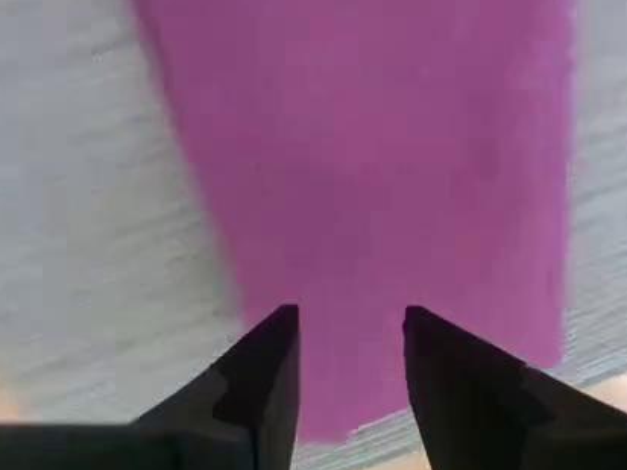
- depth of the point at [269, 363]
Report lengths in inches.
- Around 2.9 in.
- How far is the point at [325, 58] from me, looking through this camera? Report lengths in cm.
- Around 13.0 cm.
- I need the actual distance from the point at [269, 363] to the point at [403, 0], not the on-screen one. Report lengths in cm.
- Around 10.3 cm.
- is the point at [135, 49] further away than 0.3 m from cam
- No.
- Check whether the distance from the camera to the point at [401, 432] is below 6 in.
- No.
